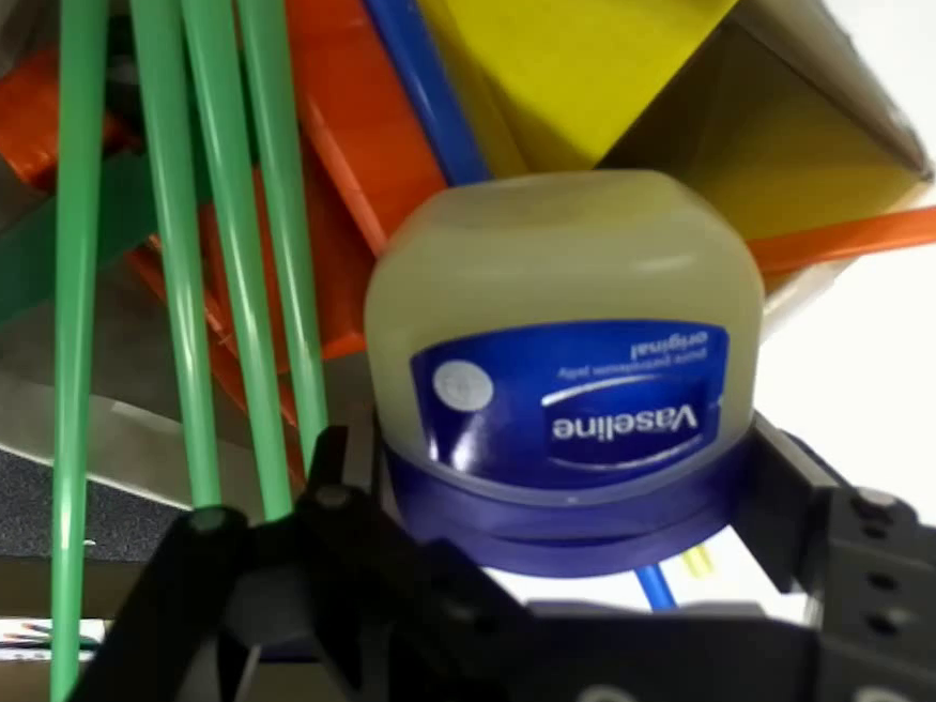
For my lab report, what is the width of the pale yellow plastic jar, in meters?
Roughly 0.069 metres.
